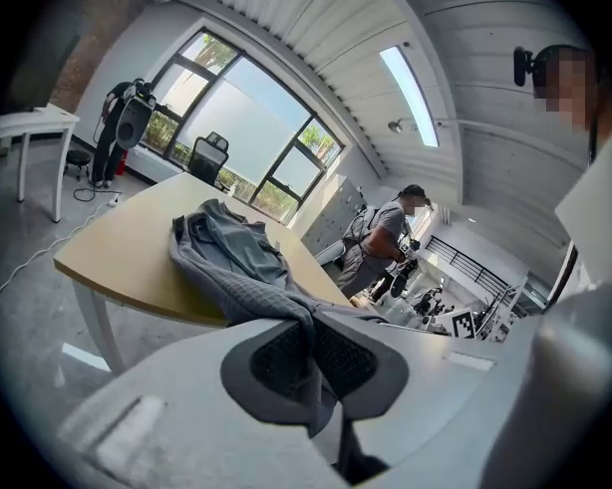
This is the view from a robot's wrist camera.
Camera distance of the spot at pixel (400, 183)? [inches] The spot at pixel (400, 183) has a depth from the camera of 111.4 in.
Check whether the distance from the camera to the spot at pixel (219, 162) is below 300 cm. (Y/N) Y
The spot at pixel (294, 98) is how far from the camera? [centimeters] The depth of the spot at pixel (294, 98) is 196.4 cm.
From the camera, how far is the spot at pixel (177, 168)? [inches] The distance from the camera to the spot at pixel (177, 168) is 68.6 in.
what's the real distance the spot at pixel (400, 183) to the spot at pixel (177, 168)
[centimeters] Straight-line distance, the spot at pixel (400, 183) to the spot at pixel (177, 168): 419.6 cm.
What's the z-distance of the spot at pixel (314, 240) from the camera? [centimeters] The camera sees the spot at pixel (314, 240) at a depth of 277.0 cm.
